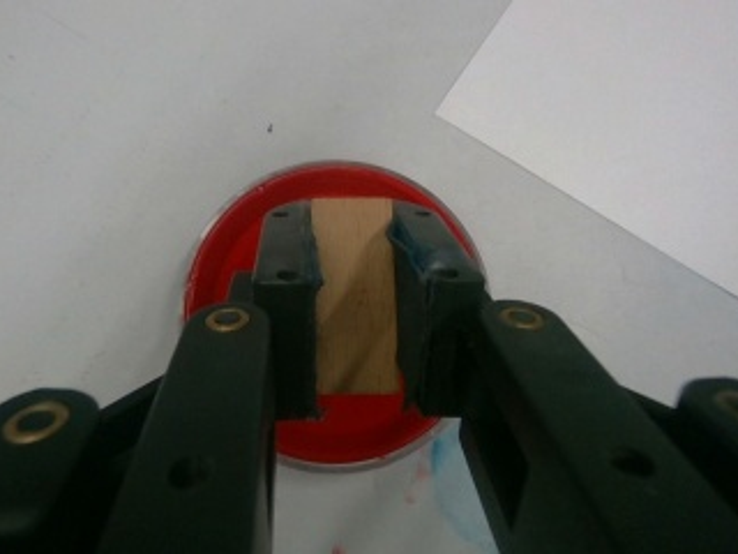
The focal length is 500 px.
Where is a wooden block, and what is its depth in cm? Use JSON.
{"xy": [356, 296], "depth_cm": 10.0}
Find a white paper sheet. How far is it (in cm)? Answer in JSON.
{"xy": [637, 98], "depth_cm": 14.9}
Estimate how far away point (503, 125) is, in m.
0.15
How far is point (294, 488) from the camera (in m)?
0.13
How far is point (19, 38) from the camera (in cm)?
16.2
